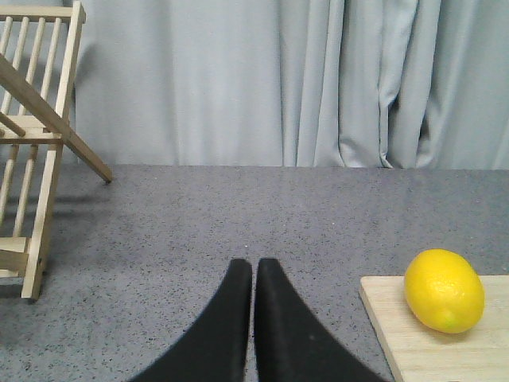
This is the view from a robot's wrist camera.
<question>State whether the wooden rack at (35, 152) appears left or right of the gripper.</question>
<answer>Left</answer>
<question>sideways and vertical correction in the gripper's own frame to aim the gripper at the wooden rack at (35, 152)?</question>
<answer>Left 25.8 centimetres; down 6.9 centimetres</answer>
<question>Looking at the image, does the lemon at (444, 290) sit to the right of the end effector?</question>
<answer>Yes</answer>
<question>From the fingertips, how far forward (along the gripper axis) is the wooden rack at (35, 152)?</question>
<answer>About 36.1 centimetres</answer>
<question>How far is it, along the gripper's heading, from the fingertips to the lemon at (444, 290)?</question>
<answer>About 18.8 centimetres</answer>
